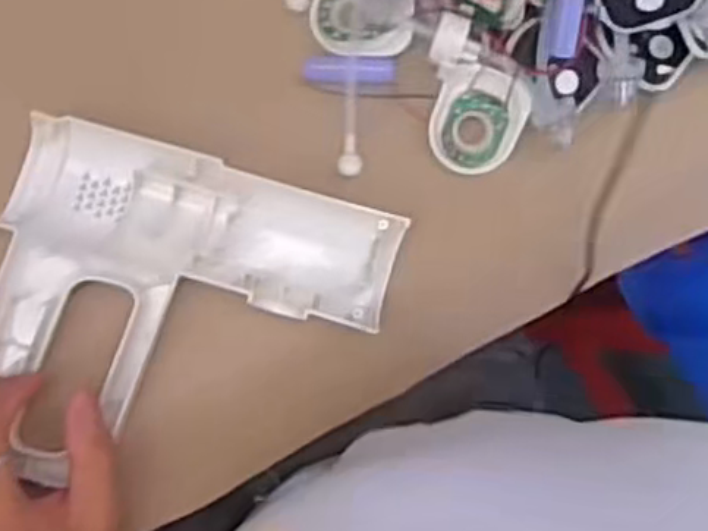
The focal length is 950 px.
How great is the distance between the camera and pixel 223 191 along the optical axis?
50.7 centimetres

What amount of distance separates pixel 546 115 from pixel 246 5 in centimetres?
19.8

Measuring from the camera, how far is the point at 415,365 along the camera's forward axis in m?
0.563

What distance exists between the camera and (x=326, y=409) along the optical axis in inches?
22.00

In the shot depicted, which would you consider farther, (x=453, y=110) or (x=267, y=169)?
(x=267, y=169)

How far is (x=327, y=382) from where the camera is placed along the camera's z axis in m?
0.556

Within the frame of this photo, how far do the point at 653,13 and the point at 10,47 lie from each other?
1.098 ft

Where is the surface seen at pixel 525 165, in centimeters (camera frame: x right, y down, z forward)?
(9.6, -5.6, 53.2)

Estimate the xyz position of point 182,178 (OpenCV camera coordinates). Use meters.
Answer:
(-0.092, -0.047, 0.502)

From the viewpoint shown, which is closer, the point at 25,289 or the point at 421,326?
the point at 25,289

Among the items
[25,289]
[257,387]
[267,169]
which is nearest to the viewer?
[25,289]

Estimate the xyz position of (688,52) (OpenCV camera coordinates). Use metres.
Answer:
(0.185, -0.118, 0.534)

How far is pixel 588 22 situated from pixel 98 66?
27.6 centimetres

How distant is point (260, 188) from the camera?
0.510 meters

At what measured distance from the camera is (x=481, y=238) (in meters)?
0.546

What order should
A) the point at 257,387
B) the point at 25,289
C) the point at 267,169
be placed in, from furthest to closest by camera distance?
the point at 267,169 > the point at 257,387 > the point at 25,289

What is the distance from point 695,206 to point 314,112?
244mm

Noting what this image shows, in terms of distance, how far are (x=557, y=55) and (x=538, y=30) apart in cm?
1.7

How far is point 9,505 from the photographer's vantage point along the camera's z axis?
42.7 cm

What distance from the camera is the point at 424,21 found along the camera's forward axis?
52.5 centimetres

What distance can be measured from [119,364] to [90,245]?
6.9 centimetres

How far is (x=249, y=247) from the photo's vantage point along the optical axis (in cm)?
51.1

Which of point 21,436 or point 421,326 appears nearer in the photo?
point 21,436
